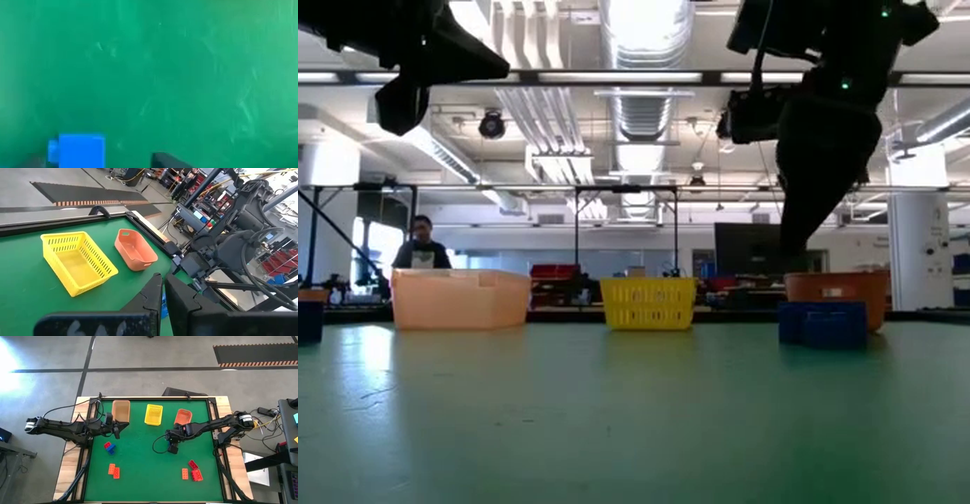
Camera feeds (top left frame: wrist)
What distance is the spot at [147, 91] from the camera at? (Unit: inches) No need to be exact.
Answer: 7 in.
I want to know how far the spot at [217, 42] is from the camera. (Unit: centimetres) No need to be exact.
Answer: 20 cm.
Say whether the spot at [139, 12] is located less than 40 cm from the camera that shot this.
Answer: Yes.
